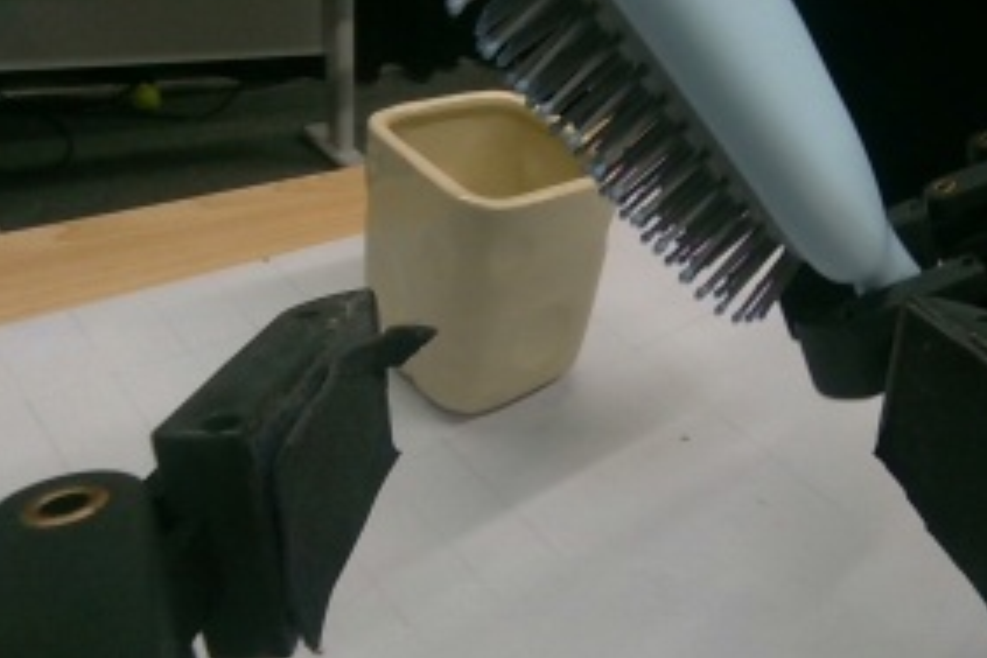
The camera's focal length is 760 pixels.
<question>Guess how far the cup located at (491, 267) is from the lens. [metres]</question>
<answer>About 0.274 m</answer>
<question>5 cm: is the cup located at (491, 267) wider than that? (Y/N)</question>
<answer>Y</answer>
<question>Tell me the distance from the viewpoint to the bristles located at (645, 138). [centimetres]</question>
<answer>About 14.3 cm</answer>
